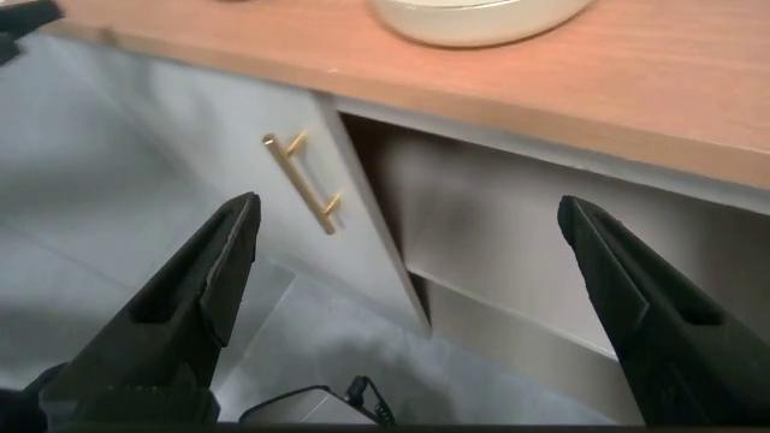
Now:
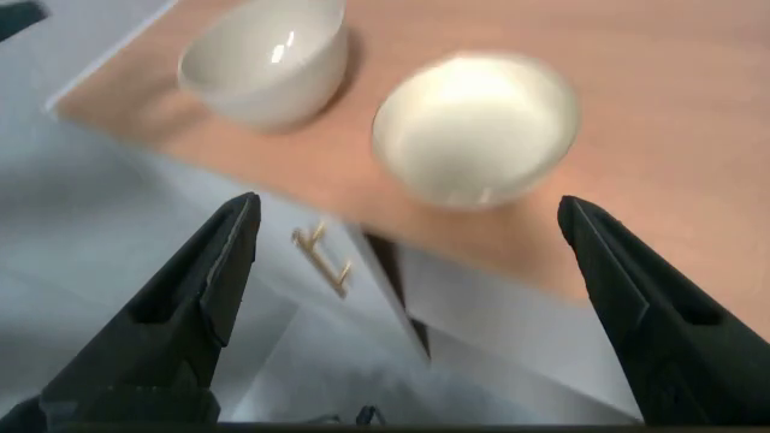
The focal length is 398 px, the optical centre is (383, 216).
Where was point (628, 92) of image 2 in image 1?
out of view
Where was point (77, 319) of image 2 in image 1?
[40, 263]
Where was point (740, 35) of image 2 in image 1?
out of view
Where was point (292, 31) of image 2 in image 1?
out of view
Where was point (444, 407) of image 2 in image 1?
[445, 383]
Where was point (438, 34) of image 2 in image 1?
out of view
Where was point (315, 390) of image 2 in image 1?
[308, 363]
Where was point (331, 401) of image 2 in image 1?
[324, 374]
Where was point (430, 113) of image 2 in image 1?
out of view
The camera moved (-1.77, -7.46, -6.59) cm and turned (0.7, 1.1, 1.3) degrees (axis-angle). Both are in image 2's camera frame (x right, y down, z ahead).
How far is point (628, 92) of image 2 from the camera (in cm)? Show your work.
Match in image 1: out of view, so can't triangulate
Depth by eye ≈ 33.5 cm
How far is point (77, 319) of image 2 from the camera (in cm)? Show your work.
Match in image 1: (40, 263)
Lens distortion: small
With the camera's turn undone = (40, 263) rotated by (-0.7, -1.1, -1.3) degrees = (27, 277)
Parallax in x = 27 - 77 = -50 px
Pixels from centre = 27 - 383 = -356 px
Depth = (focal length × move right - pixels from centre × move ahead) / parallax = (398 × (-1.77) - (-356) × (-6.59)) / (-50) = (-704.46 - 2346.04) / (-50) = -3050.5 / (-50) = 61.0 cm
